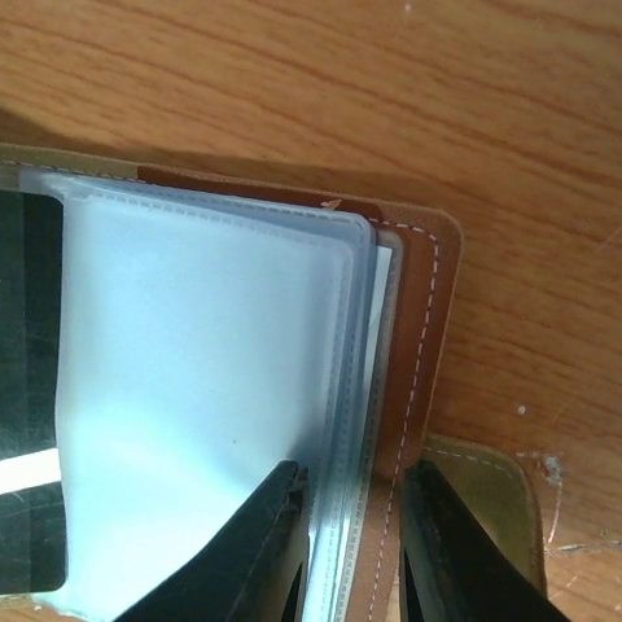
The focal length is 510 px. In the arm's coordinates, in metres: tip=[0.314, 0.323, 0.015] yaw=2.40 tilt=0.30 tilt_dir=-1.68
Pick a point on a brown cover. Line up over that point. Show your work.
Brown cover: at (429, 233)
Where the gripper would land: (361, 481)
Gap right in the image ≈ 0.011 m
Gap up in the image ≈ 0.047 m
Image right, in the arm's axes = (cos(yaw), sin(yaw)) = (cos(2.40), sin(2.40)) = (-0.737, 0.675)
Image up, in the arm's axes = (-sin(yaw), cos(yaw)) = (-0.675, -0.737)
Move = gap right × image right + gap up × image up = 0.011 × (-0.737, 0.675) + 0.047 × (-0.675, -0.737) = (-0.040, -0.027) m
New position = tip + move = (0.314, 0.323) + (-0.040, -0.027) = (0.274, 0.296) m
Length of the move = √((-0.040)² + (-0.027)²) = 0.048 m
Lined up already (within 0.02 m)? 0.048 ≥ 0.02, so no
